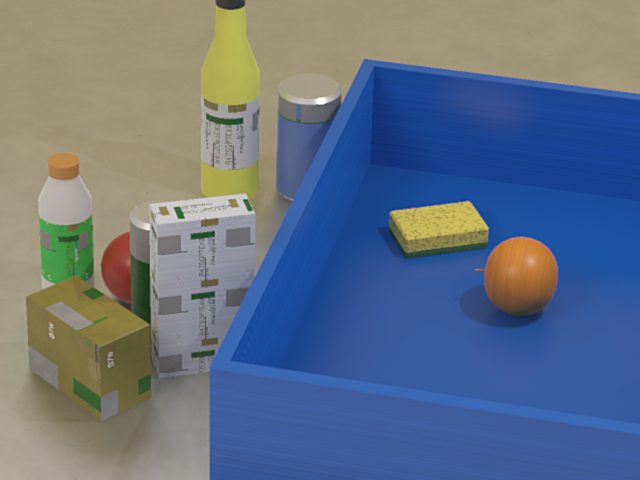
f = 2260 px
[INFO] the bottle at (x=65, y=223) camera depth: 7.0 ft
[INFO] distance between the bottle at (x=65, y=223) and the sponge at (x=438, y=230): 1.2 ft
[INFO] Euclidean distance the box at (x=197, y=278) to the can at (x=302, y=126): 1.1 ft
[INFO] the box at (x=197, y=278) camera depth: 6.6 ft
[INFO] point-to-point distance point (x=303, y=247)–point (x=432, y=217): 0.7 ft
[INFO] camera depth of the sponge at (x=438, y=230): 7.4 ft
